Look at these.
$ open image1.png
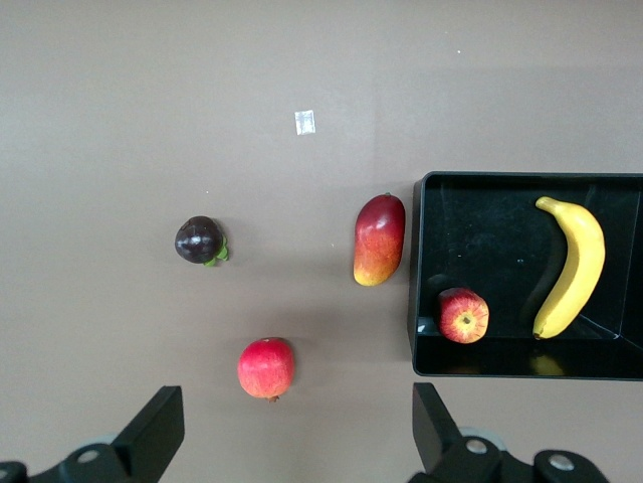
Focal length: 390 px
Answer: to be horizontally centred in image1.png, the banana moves left.
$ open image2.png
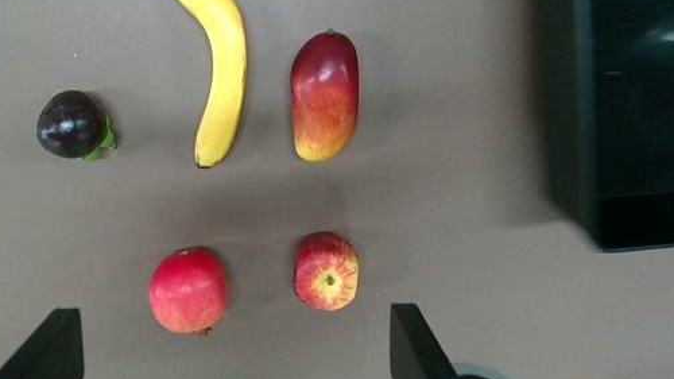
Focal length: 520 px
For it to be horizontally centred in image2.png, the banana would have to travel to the right.
